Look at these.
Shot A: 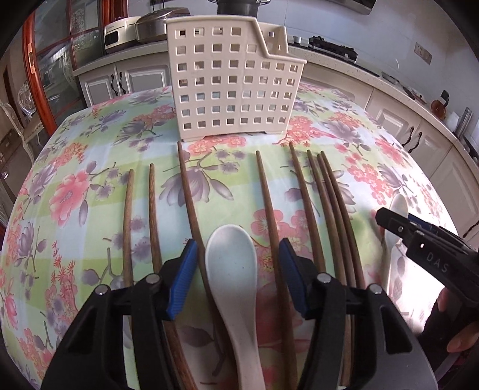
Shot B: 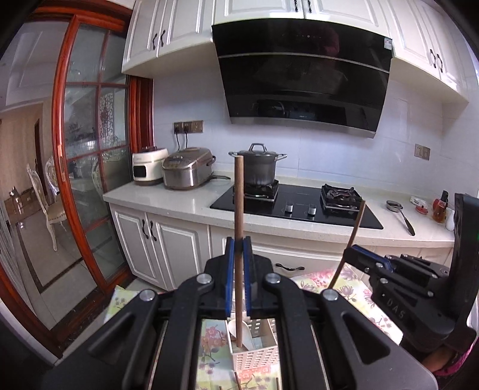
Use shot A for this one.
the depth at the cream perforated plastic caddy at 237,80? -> 17 centimeters.
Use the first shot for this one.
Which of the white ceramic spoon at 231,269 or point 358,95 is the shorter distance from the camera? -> The white ceramic spoon at 231,269.
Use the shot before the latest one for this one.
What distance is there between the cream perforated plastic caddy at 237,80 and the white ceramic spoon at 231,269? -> 18 centimeters.
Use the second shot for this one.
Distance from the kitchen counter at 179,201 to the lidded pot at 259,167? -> 43 centimeters.
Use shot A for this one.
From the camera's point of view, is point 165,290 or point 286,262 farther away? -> Point 286,262.
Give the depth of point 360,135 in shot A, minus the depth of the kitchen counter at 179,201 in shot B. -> -62 centimeters.
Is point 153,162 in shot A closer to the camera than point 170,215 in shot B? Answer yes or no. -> Yes.
